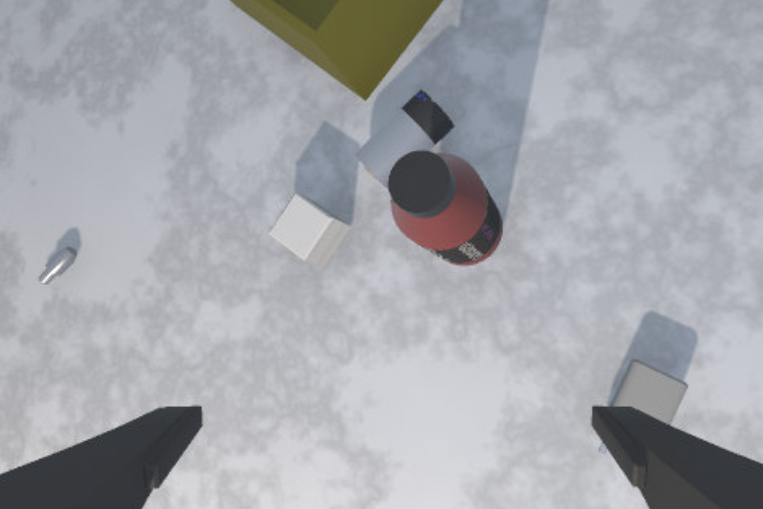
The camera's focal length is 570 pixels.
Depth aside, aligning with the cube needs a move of 6 centimeters to the left and 0 centimeters up.
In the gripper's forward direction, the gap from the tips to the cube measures 26 centimeters.
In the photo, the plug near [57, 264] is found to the left of the gripper.
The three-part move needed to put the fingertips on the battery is 0 centimeters to the right, 6 centimeters up and 26 centimeters forward.
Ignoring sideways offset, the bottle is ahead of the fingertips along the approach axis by 16 centimeters.
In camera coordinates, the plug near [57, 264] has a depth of 45 centimeters.
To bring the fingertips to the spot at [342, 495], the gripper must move 4 centimeters to the left, 17 centimeters down and 23 centimeters forward.
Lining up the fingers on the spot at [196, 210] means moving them 16 centimeters to the left and 1 centimeter up.
